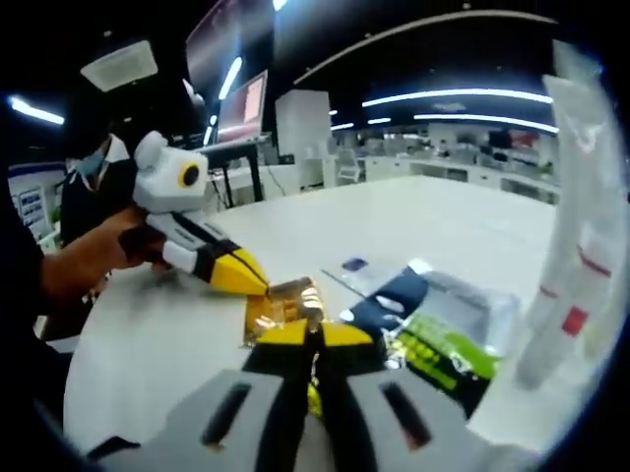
1. I need to know if the spot at <468, 287> is closer than 0.3 m to the camera. Return a boolean.
True
2. Tell me which of the spot at <399, 115> and the spot at <348, 196> sits nearer to the lens. Answer in a sentence.
The spot at <399, 115> and the spot at <348, 196> differ in depth, and the closer of them is the spot at <348, 196>.
3. Could you estimate how far the spot at <325, 172> is from the camera? Answer in a sentence.
The distance between the lens and the spot at <325, 172> is 3.94 m.
4. Taking depth into account, what's the distance between the spot at <468, 287> and the spot at <348, 196>? Answer in a sentence.
A string stretched from the spot at <468, 287> to the spot at <348, 196> would measure 0.42 m.
5. which is deeper the spot at <419, 122> or the spot at <217, 330>
Answer in a sentence.
Between the spot at <419, 122> and the spot at <217, 330>, the greater distance from the camera belongs to the spot at <419, 122>.
6. How far from the camera would you say the spot at <407, 84> is? Answer in a sentence.
Looking through the camera, the spot at <407, 84> is about 3.44 m away.
7. Based on this photo, what's the distance between the spot at <217, 330> and the spot at <399, 115>? Reply in plain English.
Straight-line distance, the spot at <217, 330> to the spot at <399, 115>: 6.12 m.
